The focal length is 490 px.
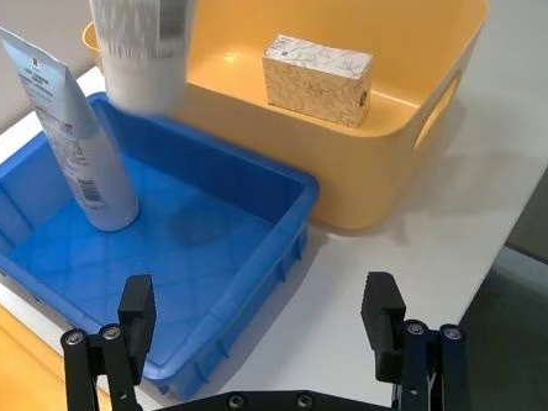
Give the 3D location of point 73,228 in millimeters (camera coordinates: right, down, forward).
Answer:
(-180, 21, 424)

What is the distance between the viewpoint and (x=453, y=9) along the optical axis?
0.408 meters

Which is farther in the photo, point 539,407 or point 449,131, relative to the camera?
point 539,407

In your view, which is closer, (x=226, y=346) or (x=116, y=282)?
(x=226, y=346)

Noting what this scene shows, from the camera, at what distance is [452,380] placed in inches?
5.46

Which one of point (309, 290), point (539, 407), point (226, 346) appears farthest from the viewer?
point (539, 407)

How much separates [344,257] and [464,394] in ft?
0.829

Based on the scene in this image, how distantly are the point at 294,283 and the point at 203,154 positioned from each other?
12.6 centimetres

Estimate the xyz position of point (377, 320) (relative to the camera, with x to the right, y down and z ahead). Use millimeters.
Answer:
(34, 38, 162)

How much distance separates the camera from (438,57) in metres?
0.442

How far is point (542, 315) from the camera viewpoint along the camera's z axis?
3.469 ft

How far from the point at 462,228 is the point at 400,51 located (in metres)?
0.173

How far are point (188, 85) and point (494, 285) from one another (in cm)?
97.0

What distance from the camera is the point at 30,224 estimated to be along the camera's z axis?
0.419m

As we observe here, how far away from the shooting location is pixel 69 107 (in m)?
0.308

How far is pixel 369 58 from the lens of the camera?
42.1cm

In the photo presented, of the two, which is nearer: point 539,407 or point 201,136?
point 201,136

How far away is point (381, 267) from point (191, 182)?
0.181 m

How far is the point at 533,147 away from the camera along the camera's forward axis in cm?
45.2

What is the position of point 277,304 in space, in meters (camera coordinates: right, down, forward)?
(0.002, 0.074, 0.362)

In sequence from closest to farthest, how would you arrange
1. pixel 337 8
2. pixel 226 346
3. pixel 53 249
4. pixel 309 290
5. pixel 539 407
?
pixel 226 346 < pixel 309 290 < pixel 53 249 < pixel 337 8 < pixel 539 407

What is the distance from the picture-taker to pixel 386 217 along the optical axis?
1.342 ft

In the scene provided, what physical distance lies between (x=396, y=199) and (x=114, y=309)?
0.819 feet
